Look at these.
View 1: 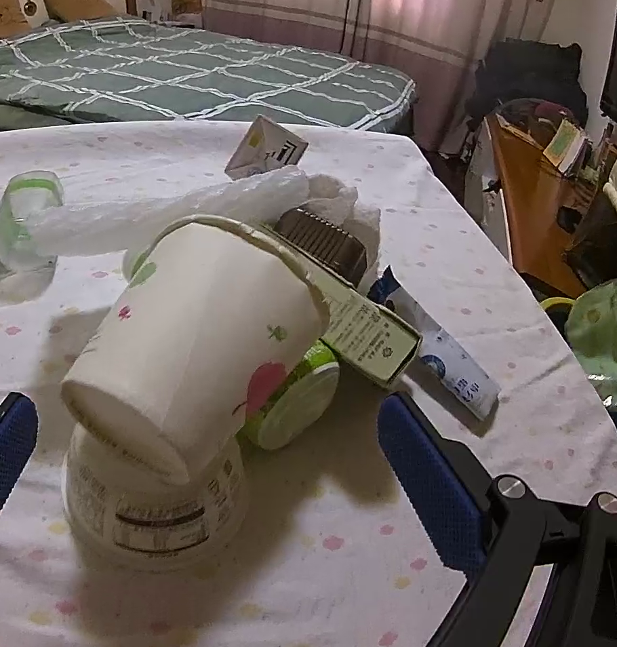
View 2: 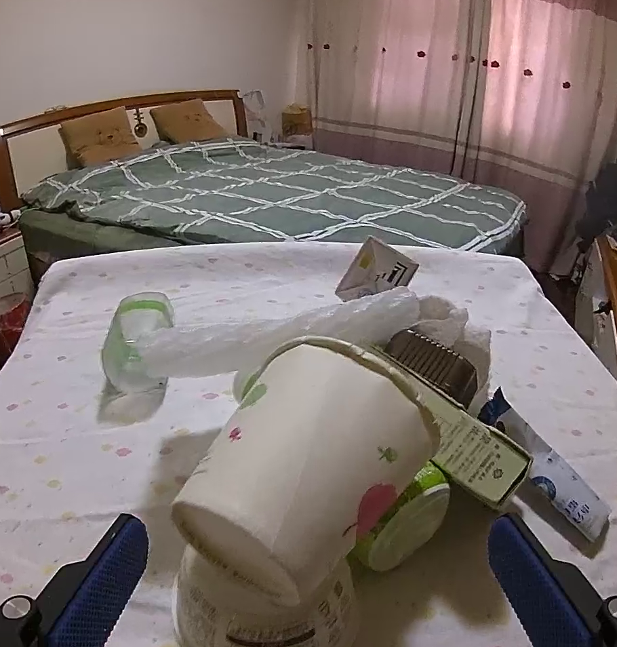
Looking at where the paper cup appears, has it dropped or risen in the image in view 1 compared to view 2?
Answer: risen
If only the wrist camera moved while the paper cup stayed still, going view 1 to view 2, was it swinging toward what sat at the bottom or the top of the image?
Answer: the top
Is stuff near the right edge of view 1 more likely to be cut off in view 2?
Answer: yes
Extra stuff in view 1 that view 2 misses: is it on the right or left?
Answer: right
